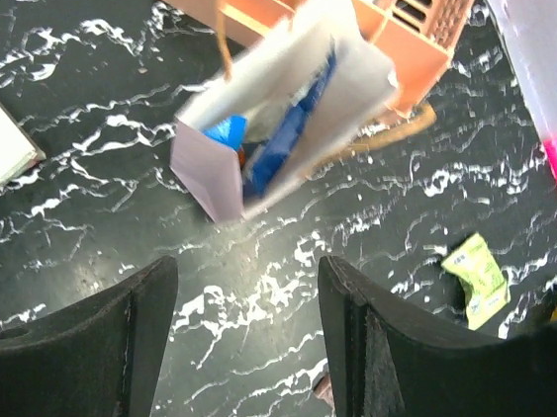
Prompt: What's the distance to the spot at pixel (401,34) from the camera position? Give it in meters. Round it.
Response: approximately 0.42 meters

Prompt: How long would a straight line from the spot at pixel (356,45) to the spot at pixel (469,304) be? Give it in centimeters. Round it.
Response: approximately 35 centimeters

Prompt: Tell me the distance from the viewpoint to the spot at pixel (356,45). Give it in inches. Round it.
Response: approximately 11 inches

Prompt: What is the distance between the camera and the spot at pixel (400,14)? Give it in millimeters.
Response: approximately 509 millimeters

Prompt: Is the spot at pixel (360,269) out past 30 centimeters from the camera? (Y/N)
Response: Y

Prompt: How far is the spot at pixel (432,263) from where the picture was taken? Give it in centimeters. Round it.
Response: approximately 50 centimeters

